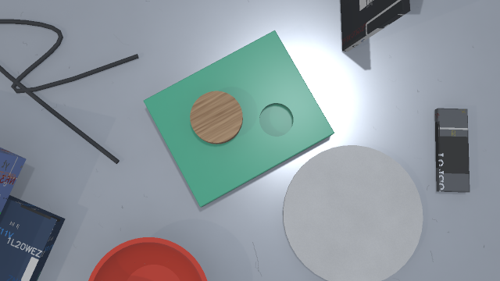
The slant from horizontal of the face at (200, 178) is 0°.
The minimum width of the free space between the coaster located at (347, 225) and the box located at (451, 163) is 1.4 cm.
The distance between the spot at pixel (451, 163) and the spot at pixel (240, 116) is 15.5 cm.
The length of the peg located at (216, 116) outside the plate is 0.8 cm.
